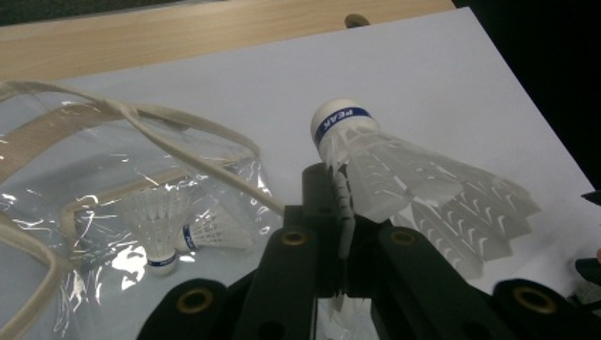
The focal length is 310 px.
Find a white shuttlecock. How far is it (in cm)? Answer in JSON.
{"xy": [153, 208], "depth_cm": 30.1}
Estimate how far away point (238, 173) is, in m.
0.36
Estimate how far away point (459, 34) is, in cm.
55.6
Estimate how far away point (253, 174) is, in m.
0.37
